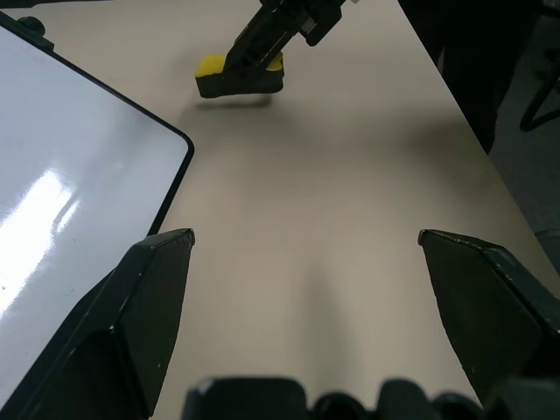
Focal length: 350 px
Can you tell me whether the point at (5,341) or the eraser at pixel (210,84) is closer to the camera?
the point at (5,341)
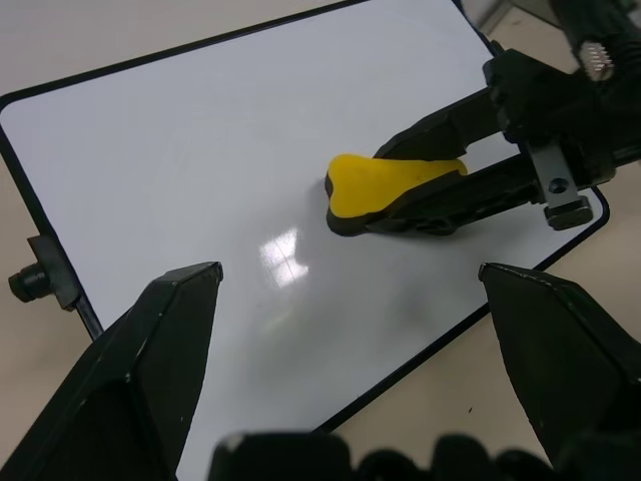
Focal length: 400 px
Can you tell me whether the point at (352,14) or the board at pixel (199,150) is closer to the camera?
the board at pixel (199,150)
